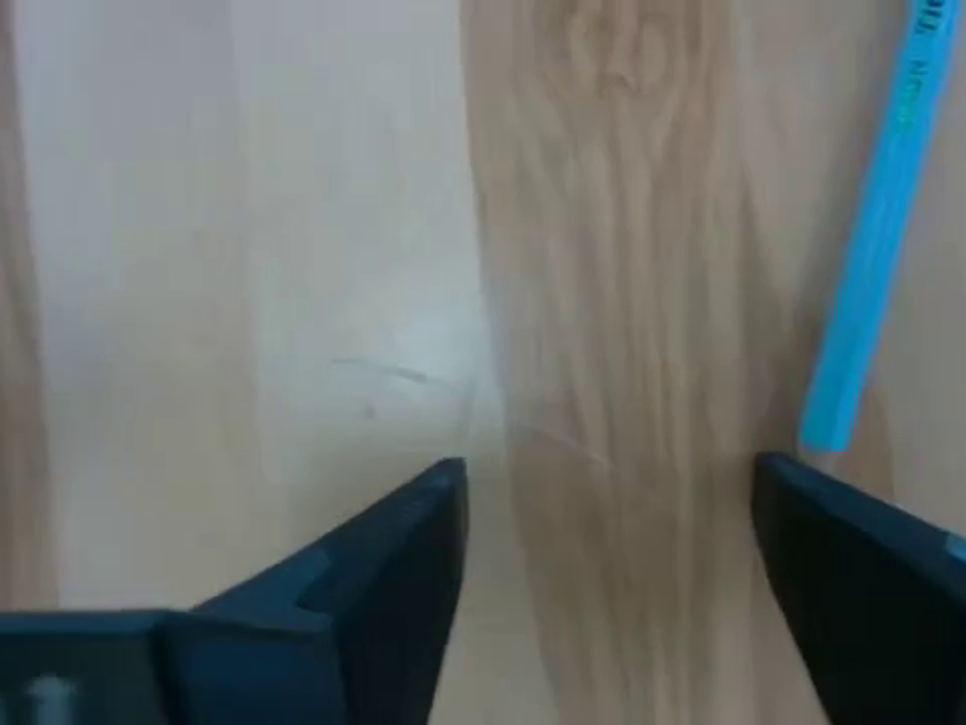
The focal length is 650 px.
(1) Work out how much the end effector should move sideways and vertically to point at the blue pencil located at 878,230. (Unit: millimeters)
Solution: The lateral and vertical move bringing the gripper in line with the blue pencil located at 878,230 is 44 mm right and 41 mm up.
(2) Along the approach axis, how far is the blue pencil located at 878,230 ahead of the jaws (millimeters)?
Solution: Measured along the approach axis, the fingertips are short of the blue pencil located at 878,230 by 10 mm.
